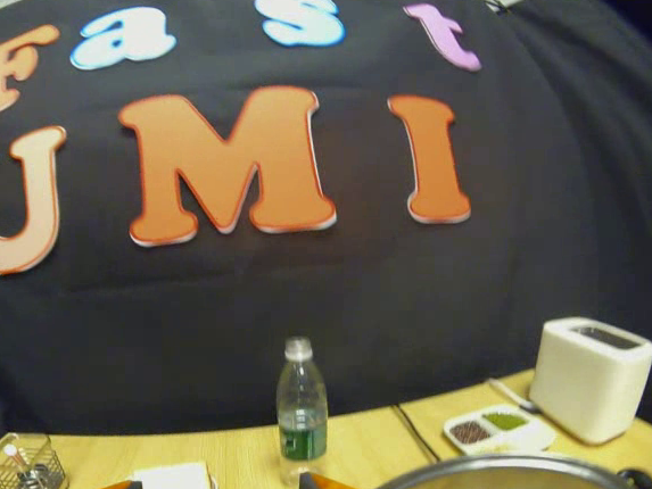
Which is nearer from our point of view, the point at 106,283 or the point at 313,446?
the point at 313,446

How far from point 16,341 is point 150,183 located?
0.448 m

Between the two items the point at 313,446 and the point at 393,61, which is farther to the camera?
the point at 393,61

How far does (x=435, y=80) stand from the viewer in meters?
0.658

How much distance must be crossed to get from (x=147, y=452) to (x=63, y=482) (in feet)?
0.526

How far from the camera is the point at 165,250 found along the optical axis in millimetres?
545

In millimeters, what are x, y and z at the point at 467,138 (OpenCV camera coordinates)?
(289, -241, 658)

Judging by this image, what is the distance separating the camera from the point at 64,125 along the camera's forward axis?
1.657ft

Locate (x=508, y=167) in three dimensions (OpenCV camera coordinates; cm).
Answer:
(37.8, -18.6, 66.2)

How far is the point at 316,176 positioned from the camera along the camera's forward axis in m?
0.610

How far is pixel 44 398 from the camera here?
503 millimetres

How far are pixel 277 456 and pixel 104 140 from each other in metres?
0.653

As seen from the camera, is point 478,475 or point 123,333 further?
point 123,333

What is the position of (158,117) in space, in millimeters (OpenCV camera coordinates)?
(-259, -256, 537)

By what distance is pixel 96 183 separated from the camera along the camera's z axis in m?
0.520

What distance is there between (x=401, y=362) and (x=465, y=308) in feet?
0.560

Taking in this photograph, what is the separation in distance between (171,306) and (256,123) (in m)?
0.380

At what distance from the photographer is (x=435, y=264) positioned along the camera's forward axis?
656 mm

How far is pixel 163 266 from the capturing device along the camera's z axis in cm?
54.6

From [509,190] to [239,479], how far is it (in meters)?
0.733

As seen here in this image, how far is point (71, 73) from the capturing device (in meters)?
0.506
